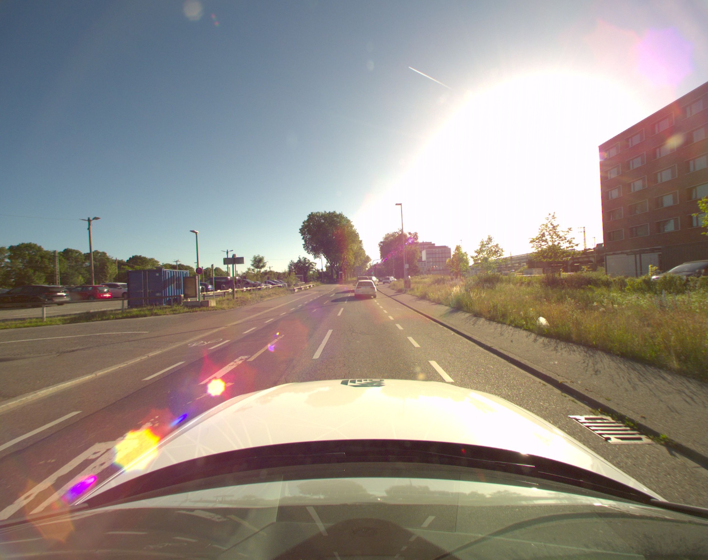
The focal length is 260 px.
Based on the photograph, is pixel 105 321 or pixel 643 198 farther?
pixel 643 198

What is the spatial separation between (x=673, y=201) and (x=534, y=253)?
2710cm

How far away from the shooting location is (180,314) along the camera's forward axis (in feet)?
47.0

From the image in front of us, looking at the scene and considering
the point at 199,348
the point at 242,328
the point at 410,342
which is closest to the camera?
the point at 410,342

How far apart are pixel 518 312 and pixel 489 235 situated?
71.6 feet

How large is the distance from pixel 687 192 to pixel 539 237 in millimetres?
27207

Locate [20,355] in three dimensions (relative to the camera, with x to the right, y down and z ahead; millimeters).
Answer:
(-8604, 1943, 6737)

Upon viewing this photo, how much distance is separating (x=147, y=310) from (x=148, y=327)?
4692mm

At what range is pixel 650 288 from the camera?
12826 millimetres

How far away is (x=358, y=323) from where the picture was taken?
9.36 m

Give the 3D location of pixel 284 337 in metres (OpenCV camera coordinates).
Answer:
(-2.11, 1.65, 7.46)

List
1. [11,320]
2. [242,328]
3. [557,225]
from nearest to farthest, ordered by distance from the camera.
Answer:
[242,328], [11,320], [557,225]

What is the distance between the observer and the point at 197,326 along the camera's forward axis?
10824mm

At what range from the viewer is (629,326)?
5.17 metres

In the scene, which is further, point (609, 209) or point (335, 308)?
point (609, 209)

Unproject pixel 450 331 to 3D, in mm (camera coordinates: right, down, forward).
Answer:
(2699, 1550, 7794)

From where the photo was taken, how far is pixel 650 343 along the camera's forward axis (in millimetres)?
4538

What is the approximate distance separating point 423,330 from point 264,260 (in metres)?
24.0

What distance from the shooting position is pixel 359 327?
334 inches

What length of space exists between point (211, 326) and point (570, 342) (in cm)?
1177

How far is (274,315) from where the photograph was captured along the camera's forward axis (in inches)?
525

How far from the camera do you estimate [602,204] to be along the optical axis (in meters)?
40.0

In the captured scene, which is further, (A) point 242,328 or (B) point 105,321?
(B) point 105,321
